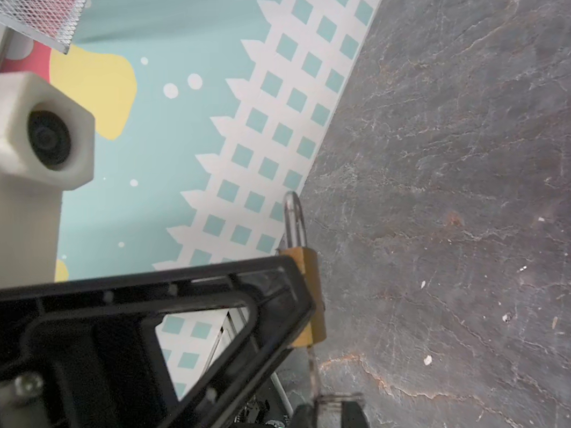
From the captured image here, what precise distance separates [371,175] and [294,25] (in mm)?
309

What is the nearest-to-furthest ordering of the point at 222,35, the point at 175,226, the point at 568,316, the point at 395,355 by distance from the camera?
1. the point at 568,316
2. the point at 395,355
3. the point at 222,35
4. the point at 175,226

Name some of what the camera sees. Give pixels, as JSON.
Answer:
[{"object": "key", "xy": [313, 372]}]

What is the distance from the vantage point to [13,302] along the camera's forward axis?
95 millimetres

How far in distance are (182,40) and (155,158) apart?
0.167 metres

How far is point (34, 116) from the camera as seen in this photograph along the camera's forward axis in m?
0.135

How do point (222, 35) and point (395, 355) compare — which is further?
point (222, 35)

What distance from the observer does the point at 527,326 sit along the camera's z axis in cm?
21.8

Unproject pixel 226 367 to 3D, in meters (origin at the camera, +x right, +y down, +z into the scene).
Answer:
(-0.014, 0.035, 0.090)

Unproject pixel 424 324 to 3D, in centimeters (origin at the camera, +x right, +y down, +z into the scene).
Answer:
(11.8, 8.7, 29.0)

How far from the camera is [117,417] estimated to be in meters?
0.101

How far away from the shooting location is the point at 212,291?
0.314 ft

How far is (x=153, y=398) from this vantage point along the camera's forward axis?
0.364ft

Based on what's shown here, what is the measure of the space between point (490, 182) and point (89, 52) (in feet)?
1.699

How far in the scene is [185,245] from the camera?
0.627 m

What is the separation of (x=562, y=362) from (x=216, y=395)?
215 mm

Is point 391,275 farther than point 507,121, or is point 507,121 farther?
point 391,275

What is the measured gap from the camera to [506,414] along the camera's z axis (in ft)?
0.697
